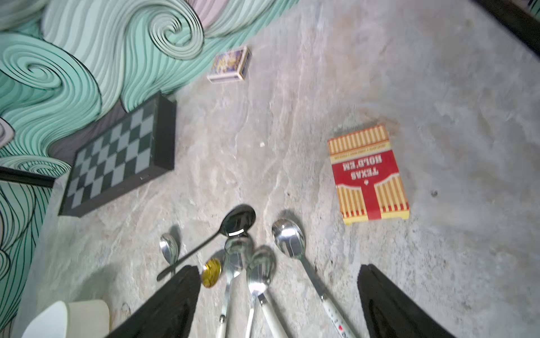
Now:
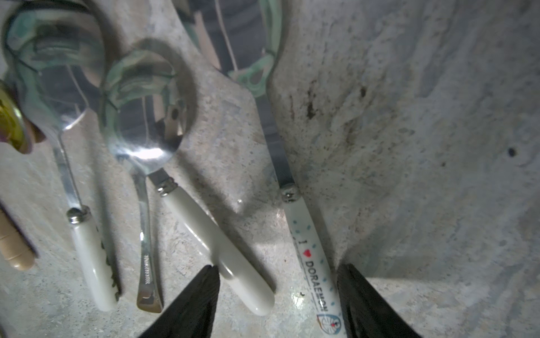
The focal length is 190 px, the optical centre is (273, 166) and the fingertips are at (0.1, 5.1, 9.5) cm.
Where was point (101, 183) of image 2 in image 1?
[231, 305]
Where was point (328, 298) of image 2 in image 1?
out of view
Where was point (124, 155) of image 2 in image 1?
[252, 286]
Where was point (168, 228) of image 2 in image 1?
[257, 331]
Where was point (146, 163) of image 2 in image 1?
[259, 289]
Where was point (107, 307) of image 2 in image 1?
out of view
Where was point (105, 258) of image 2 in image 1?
out of view
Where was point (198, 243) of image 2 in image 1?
[273, 334]
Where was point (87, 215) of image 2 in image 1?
[225, 319]
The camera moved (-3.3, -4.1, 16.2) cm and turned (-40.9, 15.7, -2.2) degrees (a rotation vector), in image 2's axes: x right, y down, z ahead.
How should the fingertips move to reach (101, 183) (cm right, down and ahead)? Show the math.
Same point in image 1: (231, 305)
Lens distortion: small
Without the rotation = (231, 305) rotated by (40.9, -15.7, 2.2) degrees = (182, 152)
Parallax in x = 182 - 101 = 81 px
Pixels from centre = 182 - 273 = -91 px
Depth = (focal length * move right - pixels from centre * move ahead) / parallax = (190 * (-3.3) - (-91) * 16.2) / 81 = (-627 - (-1474.2)) / 81 = 847.2 / 81 = 10.5 cm
Right of the camera = (x - centre x) * depth / focal length = (101 - 273) * 10.5 / 190 = -9.5 cm
Down from the camera = (y - centre y) * depth / focal length = (183 - 166) * 10.5 / 190 = 0.9 cm
Offset = (right, down, depth) - fingertips = (-9.5, 0.9, 10.5) - (0.1, 5.1, 9.5) = (-9.6, -4.2, 1.0) cm
Between the fingers? no
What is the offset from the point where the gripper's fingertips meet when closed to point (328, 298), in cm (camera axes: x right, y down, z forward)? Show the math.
Same point in image 1: out of view, so can't triangulate
Depth ~ 9.6 cm
Right of the camera ~ 2.8 cm
Down from the camera ~ 6.2 cm
Offset = (right, down, depth) - fingertips = (2.8, 6.2, 9.6) - (0.1, 5.1, 9.5) = (2.7, 1.1, 0.1) cm
Between the fingers? maybe
